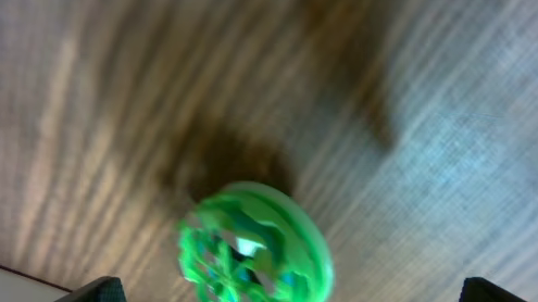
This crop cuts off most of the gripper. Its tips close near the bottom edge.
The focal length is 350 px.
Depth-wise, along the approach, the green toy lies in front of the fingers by 7 mm.
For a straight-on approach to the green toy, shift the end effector 8 mm left and 6 mm up.
